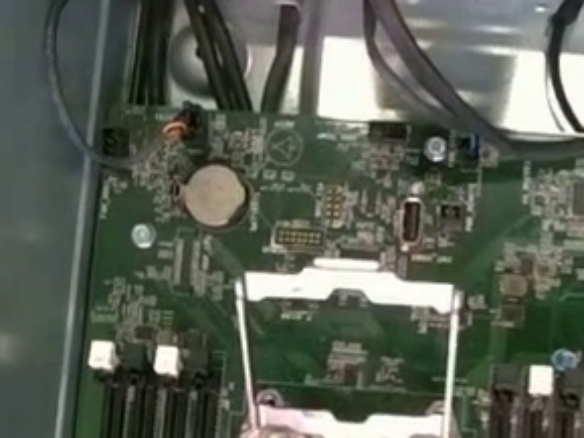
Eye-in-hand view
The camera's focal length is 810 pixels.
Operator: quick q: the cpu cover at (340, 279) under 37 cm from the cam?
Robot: yes
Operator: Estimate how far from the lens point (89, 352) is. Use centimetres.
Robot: 27.1 cm
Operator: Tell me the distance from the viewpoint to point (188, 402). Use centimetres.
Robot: 26.2 cm
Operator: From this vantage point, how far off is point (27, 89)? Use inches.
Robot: 9.4 in
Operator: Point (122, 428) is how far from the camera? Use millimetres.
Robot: 264 mm
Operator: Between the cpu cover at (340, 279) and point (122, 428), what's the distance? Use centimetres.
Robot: 8.5 cm
